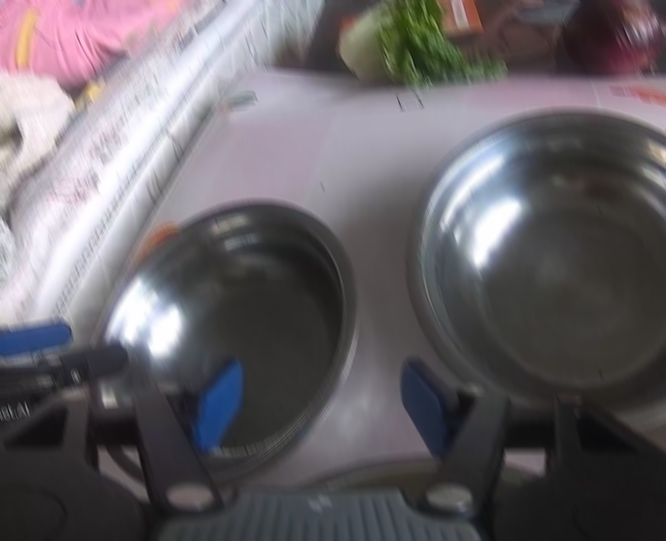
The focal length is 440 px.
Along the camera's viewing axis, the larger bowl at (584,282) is 20.0 centimeters out.
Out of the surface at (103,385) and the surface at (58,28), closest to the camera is the surface at (103,385).
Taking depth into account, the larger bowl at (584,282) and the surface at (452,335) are 8.5 centimeters apart.
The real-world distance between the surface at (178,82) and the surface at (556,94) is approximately 43.2 centimeters.
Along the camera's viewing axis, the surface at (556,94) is 28.8 centimeters out.
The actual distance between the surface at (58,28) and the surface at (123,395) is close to 59.4 centimeters.
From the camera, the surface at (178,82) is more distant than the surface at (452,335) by 31.7 centimeters.
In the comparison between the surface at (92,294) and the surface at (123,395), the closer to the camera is the surface at (123,395).
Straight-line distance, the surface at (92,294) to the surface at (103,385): 27.6 centimeters.
